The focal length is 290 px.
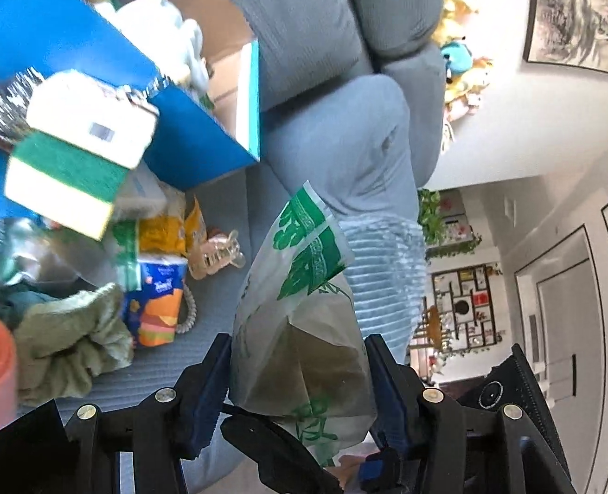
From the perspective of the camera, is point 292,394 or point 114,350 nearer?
point 292,394

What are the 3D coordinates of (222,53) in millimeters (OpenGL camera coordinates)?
(-116, 284, -335)

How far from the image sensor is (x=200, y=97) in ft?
0.67

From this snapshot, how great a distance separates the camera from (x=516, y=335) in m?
3.21

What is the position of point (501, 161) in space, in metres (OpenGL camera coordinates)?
(1.115, 0.504, -1.298)

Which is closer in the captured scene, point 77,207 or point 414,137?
point 77,207

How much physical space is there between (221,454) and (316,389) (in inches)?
11.28

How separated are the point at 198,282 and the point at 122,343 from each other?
0.521 feet

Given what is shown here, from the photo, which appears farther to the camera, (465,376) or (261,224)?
(465,376)

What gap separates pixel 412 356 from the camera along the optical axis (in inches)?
102.53

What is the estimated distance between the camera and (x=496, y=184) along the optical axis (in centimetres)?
321.0

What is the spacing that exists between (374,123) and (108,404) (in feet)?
1.94

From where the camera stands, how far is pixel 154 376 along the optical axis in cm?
21.2

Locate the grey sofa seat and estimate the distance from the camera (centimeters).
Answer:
(155, 381), 21.0 centimeters

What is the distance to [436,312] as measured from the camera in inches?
98.37

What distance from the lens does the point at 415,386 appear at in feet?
0.27

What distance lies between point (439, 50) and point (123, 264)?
818 mm

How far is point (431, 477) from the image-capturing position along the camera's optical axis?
0.143ft
